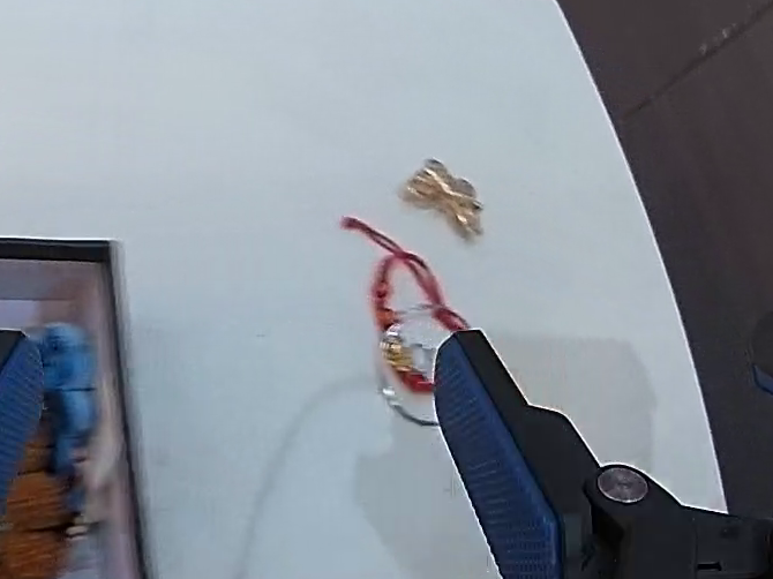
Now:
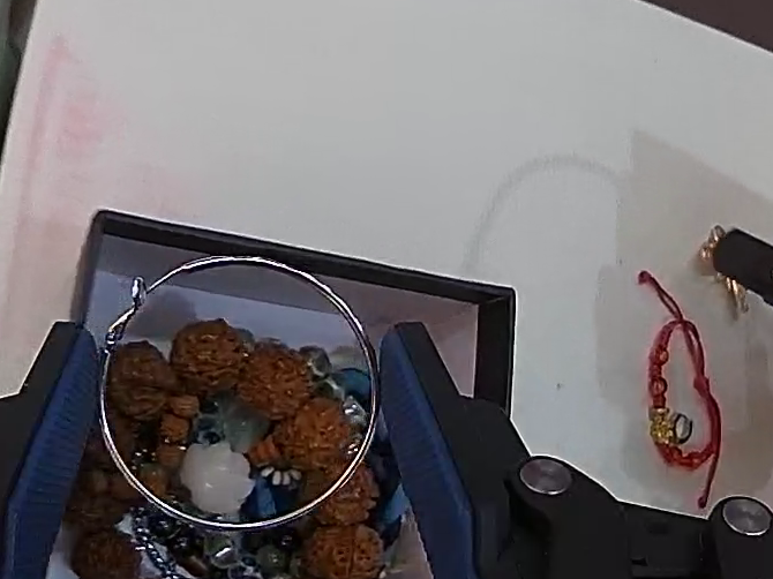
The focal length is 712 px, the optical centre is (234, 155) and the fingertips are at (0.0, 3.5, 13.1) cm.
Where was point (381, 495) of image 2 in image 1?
[52, 443]
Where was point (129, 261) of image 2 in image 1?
out of view
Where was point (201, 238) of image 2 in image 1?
out of view
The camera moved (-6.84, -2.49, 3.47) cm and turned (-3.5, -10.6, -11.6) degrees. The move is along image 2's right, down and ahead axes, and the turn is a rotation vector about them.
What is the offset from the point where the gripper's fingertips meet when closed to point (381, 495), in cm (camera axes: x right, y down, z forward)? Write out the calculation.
In image 1: (52, 443)
Lens distortion: too large to triangulate
Depth by eye ≈ 16.6 cm
Right of the camera ≈ 3.8 cm
Down from the camera ≈ 8.8 cm
From the fingertips = (right, down, depth) - fingertips = (3.8, 8.8, 16.6) - (0.0, 3.5, 13.1) = (3.8, 5.3, 3.5) cm
Is that point where the fingertips would close? no
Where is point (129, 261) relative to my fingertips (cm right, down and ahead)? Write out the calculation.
In image 1: out of view, so can't triangulate
Depth by eye ≈ 15.5 cm
Right of the camera = (x - centre x) * depth / focal length = (129 - 234) * 15.5 / 712 = -2.3 cm
Down from the camera = (y - centre y) * depth / focal length = (261 - 155) * 15.5 / 712 = 2.3 cm
From the fingertips = (right, down, depth) - fingertips = (-2.3, 2.3, 15.5) - (0.0, 3.5, 13.1) = (-2.3, -1.2, 2.4) cm
Is that point where the fingertips would close? no
